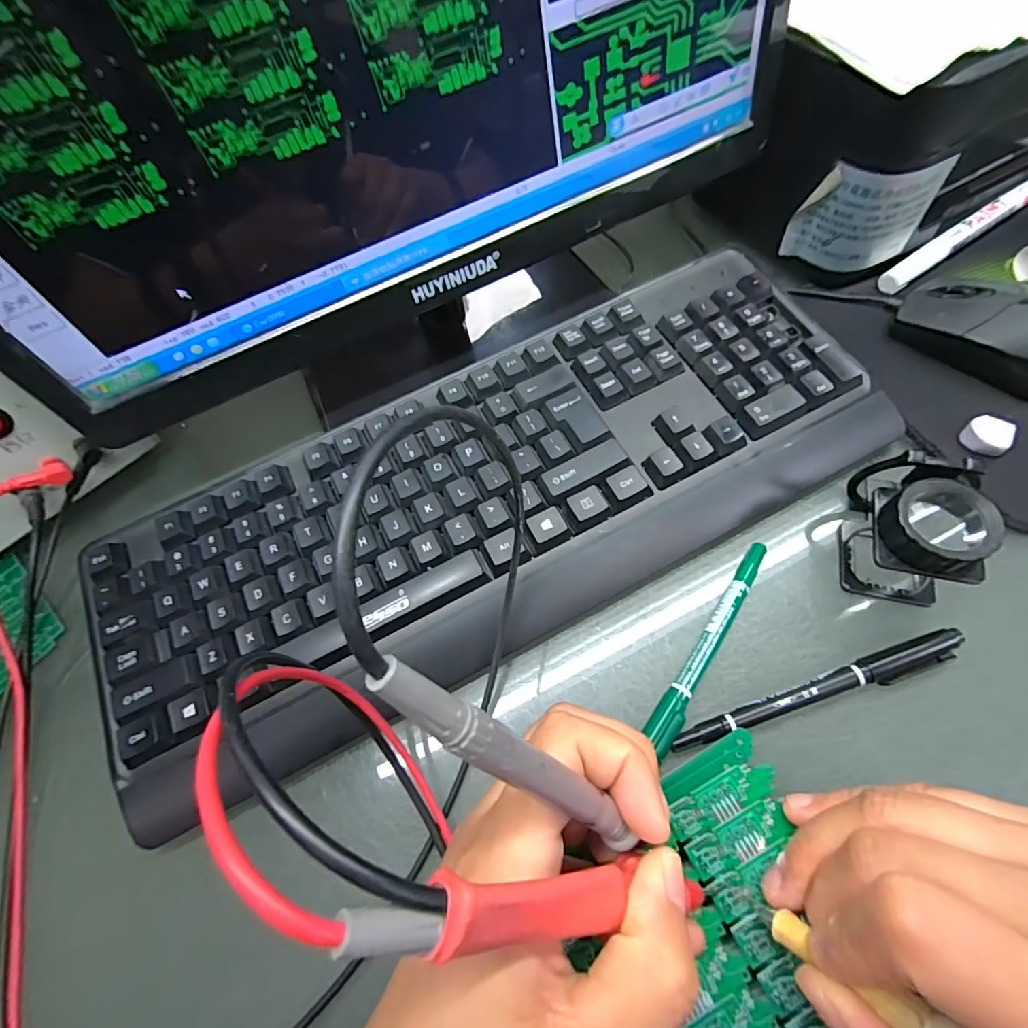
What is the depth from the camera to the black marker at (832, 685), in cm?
21.7
